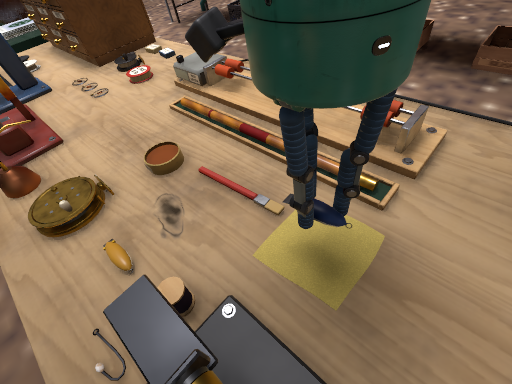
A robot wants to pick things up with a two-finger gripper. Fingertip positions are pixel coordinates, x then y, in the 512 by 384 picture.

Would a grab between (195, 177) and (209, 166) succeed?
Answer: No

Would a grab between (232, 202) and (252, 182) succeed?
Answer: Yes

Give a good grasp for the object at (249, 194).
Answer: [[230, 196], [243, 183]]

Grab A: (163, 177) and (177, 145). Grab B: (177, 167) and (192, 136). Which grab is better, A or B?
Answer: A

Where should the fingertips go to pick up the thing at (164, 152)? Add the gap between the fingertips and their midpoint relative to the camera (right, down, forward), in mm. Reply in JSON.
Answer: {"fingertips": [[142, 171], [187, 151]], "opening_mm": 90, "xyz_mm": [-170, -58, 503]}

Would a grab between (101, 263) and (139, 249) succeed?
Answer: Yes

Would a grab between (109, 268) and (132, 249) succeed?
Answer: Yes

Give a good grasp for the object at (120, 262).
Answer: [[107, 270], [135, 247]]

